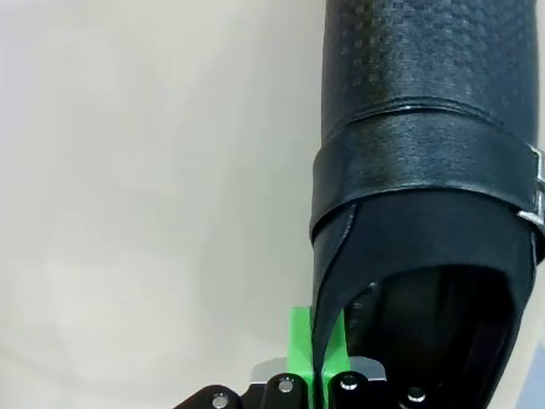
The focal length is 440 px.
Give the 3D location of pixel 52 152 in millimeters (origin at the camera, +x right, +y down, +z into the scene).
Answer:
(-130, -31, 234)

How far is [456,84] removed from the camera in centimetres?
11.6

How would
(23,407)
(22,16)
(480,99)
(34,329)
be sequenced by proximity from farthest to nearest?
1. (23,407)
2. (34,329)
3. (22,16)
4. (480,99)

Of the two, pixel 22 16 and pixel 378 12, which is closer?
pixel 378 12

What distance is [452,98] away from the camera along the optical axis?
0.375 ft

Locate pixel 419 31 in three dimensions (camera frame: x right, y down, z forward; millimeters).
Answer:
(43, -52, 120)

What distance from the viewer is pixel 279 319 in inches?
9.12

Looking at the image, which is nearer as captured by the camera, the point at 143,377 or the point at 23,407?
the point at 143,377

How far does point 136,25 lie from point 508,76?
0.17 m

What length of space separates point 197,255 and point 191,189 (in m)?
0.04

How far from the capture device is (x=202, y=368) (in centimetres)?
25.9

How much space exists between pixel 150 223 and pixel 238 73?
9.4cm

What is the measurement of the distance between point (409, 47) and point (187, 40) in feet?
0.38

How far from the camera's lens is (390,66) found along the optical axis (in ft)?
0.39

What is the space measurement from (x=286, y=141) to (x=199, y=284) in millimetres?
95

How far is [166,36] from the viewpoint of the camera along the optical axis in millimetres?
196

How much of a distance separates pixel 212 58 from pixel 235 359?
169mm

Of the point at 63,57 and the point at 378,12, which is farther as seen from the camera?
the point at 63,57

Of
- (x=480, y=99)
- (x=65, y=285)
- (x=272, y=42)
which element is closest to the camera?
(x=480, y=99)

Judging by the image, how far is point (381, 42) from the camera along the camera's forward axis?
121 millimetres

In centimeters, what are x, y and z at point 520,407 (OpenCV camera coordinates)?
(81.6, 68.2, 118.1)

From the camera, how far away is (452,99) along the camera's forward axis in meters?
0.11

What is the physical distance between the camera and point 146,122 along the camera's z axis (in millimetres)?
213
